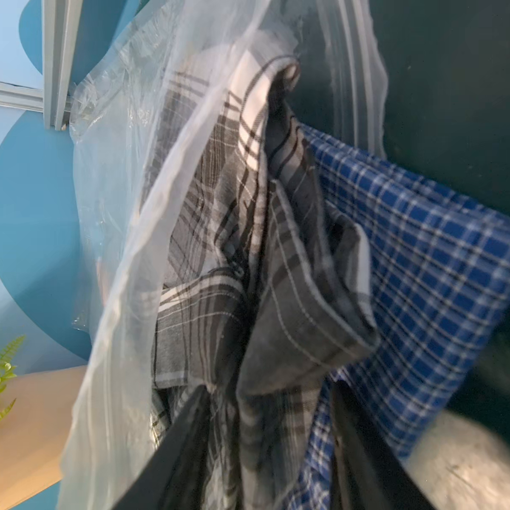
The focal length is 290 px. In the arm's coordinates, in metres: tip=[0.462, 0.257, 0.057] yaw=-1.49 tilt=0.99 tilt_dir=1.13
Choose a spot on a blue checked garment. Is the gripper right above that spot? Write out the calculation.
Blue checked garment: at (454, 257)
Spot straight below the gripper: (339, 374)
Error right in the picture ~ 0.048 m
Error up in the picture ~ 0.049 m
Picture right, in the arm's axes = (cos(yaw), sin(yaw)) = (cos(-1.49), sin(-1.49)) = (0.081, -0.997)
Picture up, in the arm's axes = (-sin(yaw), cos(yaw)) = (0.997, 0.081)
Move = error right * picture right + error up * picture up = 0.048 * (0.081, -0.997) + 0.049 * (0.997, 0.081) = (0.053, -0.044) m
Goal = tip + move = (0.462, 0.257) + (0.053, -0.044) = (0.515, 0.213) m
Distance to move = sqrt(0.053**2 + (-0.044)**2) = 0.069 m
Lined up (within 0.02 m)? 0.069 >= 0.02, so no
